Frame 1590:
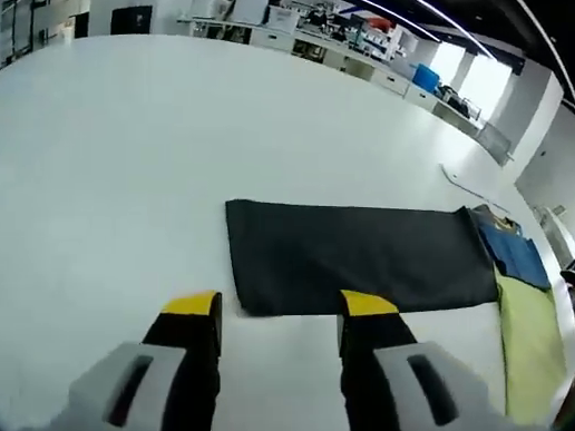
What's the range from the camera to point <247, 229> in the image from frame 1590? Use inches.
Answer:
6.7
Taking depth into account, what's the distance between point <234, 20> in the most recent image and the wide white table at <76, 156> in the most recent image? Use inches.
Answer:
81.0
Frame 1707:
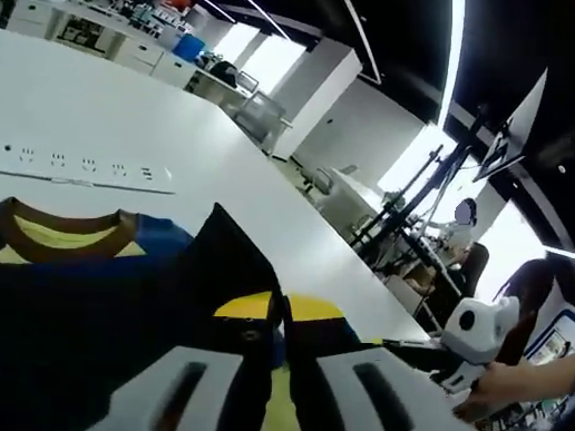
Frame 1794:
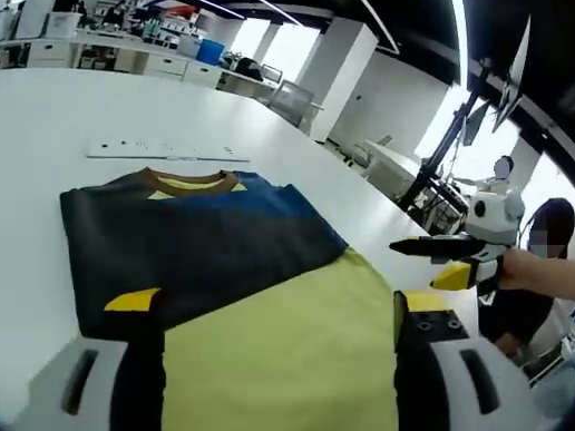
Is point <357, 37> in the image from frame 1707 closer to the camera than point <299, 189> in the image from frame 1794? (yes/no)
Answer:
No
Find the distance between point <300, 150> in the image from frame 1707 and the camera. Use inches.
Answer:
191.5
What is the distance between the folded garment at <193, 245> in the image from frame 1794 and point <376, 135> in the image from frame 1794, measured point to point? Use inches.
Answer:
191.2
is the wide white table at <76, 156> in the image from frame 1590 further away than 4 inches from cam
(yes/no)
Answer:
Yes
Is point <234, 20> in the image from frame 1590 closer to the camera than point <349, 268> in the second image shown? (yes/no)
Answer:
No
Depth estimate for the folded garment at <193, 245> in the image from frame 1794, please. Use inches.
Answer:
8.2
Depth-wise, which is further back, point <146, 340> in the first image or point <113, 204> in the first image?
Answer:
point <113, 204> in the first image
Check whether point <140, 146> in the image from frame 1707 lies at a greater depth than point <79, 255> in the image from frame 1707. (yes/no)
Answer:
Yes
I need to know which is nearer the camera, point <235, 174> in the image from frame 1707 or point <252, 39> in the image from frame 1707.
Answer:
point <235, 174> in the image from frame 1707
